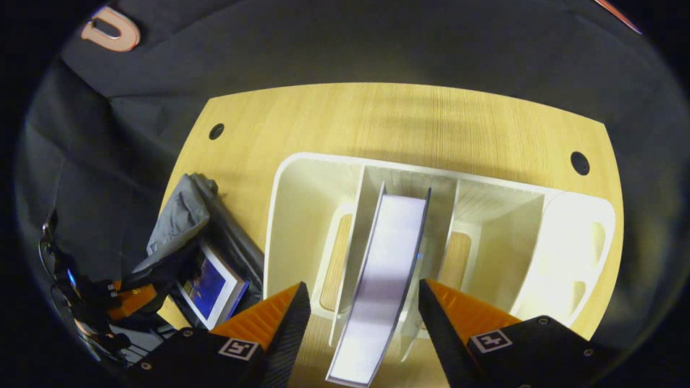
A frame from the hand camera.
Prompt: Any idea how far the surface at (529, 189) is from the surface at (347, 129)?
Response: about 32.5cm

Prompt: the depth at the blue-covered book? It may not be in the frame, in which case answer "skip".
Response: about 32.7cm

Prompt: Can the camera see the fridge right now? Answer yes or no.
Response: no

Prompt: Where in the image do you see the cream bookshelf, and how far from the camera (in cm)? It may not be in the frame, in which case answer "skip".
Response: (460, 221), 31.2cm

